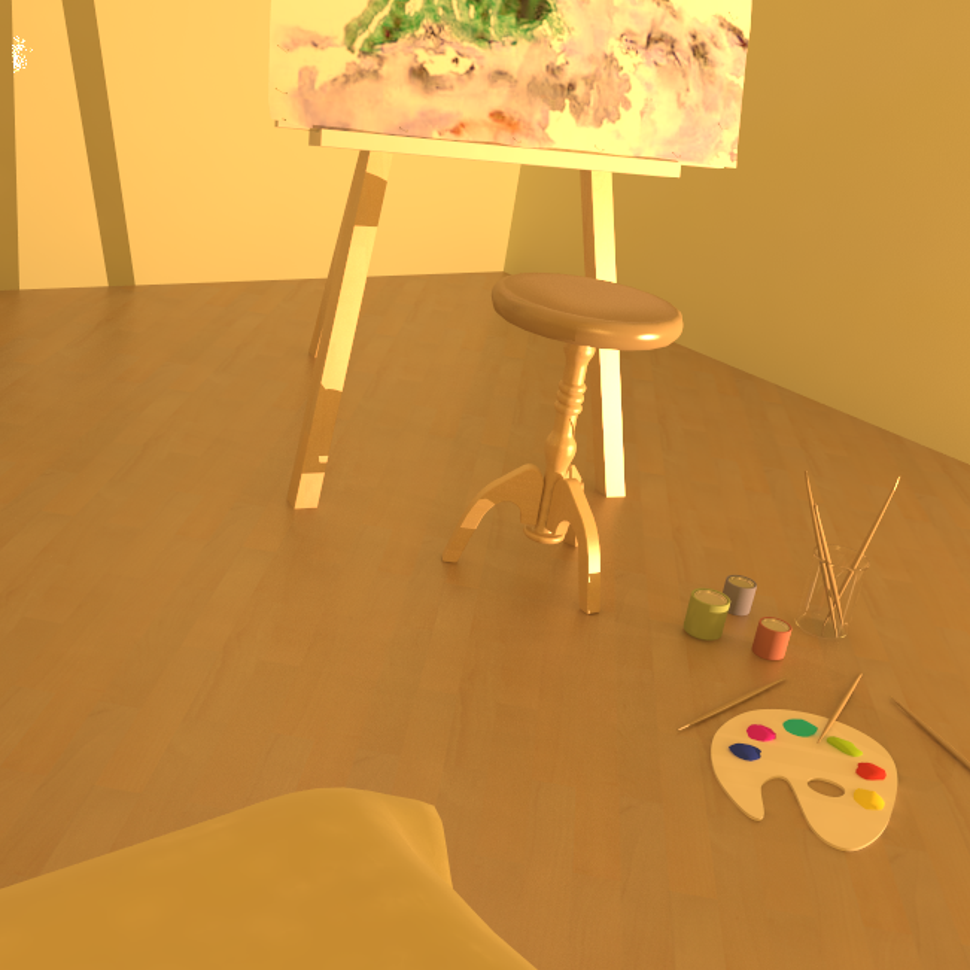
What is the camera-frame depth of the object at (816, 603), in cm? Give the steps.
Opposite edges: (843, 557), (816, 637)
Real size across the view ≈ 16.0 cm
Apparent size = √((843 - 816)² + (637 - 557)²) = 84 px
Focal length ≈ 1320 px
Distance = focal length × real size / apparent size = 1320 × 16.0 / 84 = 251.4 cm
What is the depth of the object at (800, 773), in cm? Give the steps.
Opposite edges: (712, 742), (894, 805)
Real size across the view ≈ 30.2 cm
Apparent size = √((894 - 712)² + (805 - 742)²) = 193 px
Distance = focal length × real size / apparent size = 1320 × 30.2 / 193 = 206.5 cm
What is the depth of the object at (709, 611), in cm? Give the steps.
Opposite edges: (712, 590), (700, 639)
Real size across the view ≈ 9.5 cm
Apparent size = √((712 - 700)² + (639 - 590)²) = 50 px
Distance = focal length × real size / apparent size = 1320 × 9.5 / 50 = 250.8 cm
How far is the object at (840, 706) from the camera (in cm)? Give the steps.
Opposite edges: (861, 677), (816, 742)
Real size across the view ≈ 13.6 cm
Apparent size = √((861 - 816)² + (742 - 677)²) = 79 px
Distance = focal length × real size / apparent size = 1320 × 13.6 / 79 = 227.2 cm
